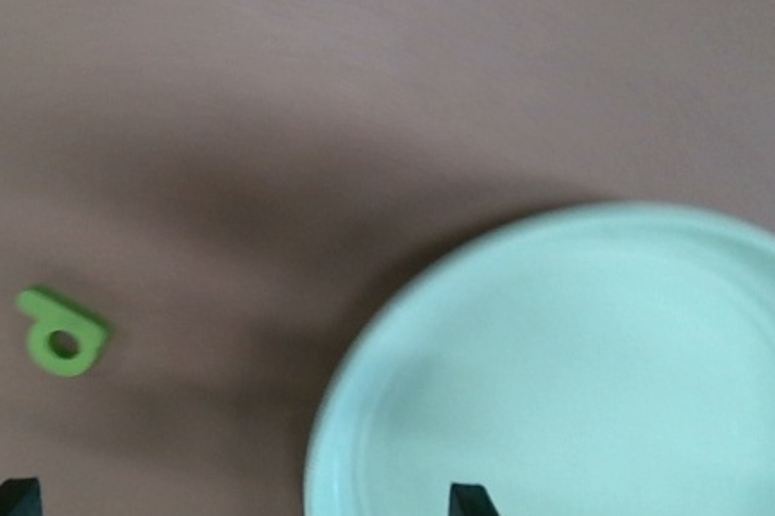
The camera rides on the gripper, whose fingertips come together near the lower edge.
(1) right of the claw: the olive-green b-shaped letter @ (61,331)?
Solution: No
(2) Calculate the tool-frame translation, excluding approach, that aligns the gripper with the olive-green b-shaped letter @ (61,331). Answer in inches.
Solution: left 2.8 / up 0.9
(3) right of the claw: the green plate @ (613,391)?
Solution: Yes
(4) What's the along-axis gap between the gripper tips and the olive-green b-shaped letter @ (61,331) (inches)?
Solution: 3.1
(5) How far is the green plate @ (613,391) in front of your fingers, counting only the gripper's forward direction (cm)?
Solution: 7.7
